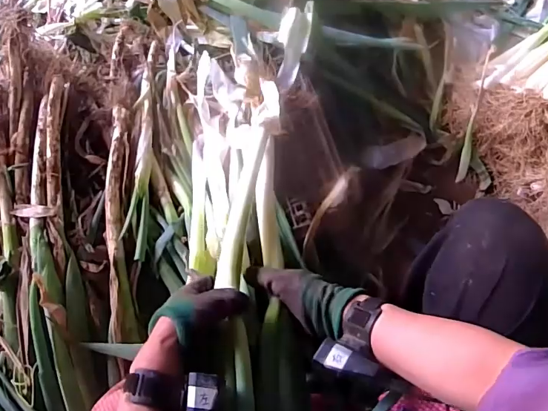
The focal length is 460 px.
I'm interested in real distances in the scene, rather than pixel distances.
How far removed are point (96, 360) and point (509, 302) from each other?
0.589m

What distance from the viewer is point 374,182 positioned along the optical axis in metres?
0.960

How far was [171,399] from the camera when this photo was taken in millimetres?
399

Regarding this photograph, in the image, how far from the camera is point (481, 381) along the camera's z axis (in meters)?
0.359

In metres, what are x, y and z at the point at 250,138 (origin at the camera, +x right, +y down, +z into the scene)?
(-0.038, -0.105, 0.722)

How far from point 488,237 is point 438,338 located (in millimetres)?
130

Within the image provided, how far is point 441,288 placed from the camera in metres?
0.497

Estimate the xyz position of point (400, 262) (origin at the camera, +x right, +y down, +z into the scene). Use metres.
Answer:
(0.223, 0.103, 0.788)

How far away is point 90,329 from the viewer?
0.660 metres

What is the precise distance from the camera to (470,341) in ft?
1.286

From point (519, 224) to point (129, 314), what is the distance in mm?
570

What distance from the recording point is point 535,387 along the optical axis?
0.267 metres

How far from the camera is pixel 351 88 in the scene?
0.962 metres

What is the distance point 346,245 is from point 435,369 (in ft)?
1.579

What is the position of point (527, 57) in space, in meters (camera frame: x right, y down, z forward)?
(0.552, -0.325, 0.856)

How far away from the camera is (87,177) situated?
773mm
